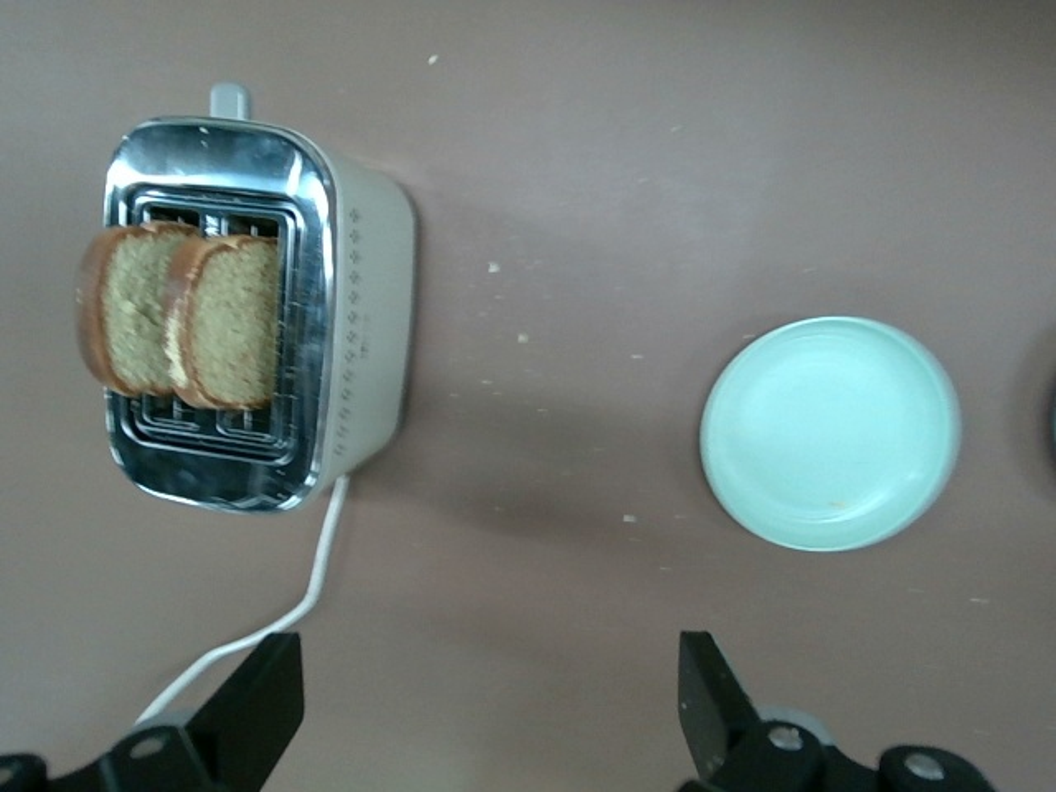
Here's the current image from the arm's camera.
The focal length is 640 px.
> Scanned at equal distance, which of the blue plate at pixel (830, 428) or the slice at pixel (221, 292) would fill more pixels of a time-of-flight sensor's image? Answer in JSON.
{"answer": "the blue plate"}
> Which item needs a wide doorway for the arm to carry it through, the blue plate at pixel (830, 428) or the slice at pixel (221, 292)? Answer in JSON.
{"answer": "the blue plate"}
